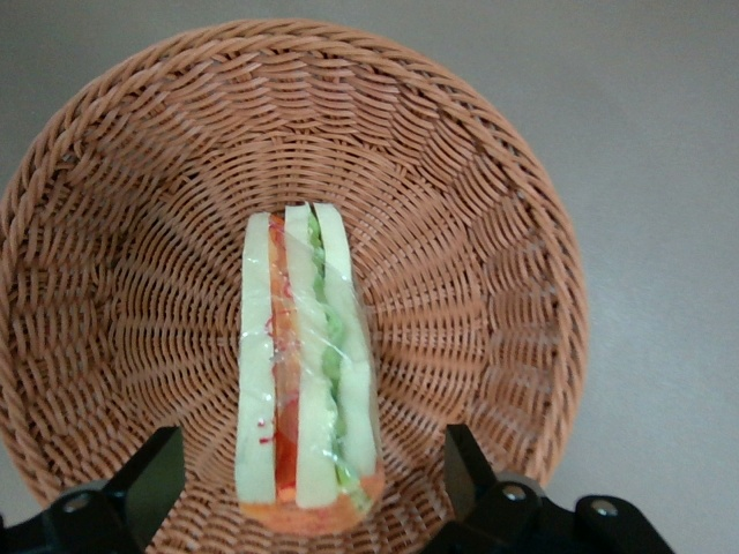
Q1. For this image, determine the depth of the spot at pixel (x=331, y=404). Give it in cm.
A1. 15.5 cm.

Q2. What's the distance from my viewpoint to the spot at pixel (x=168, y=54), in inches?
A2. 8.1 in.

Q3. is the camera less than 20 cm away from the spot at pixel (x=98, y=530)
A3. Yep.

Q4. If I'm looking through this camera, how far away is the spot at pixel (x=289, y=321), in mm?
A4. 174 mm.

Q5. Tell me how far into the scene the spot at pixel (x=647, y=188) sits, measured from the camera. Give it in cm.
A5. 25.1 cm.

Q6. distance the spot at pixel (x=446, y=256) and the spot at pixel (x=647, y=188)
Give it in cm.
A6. 12.1 cm.

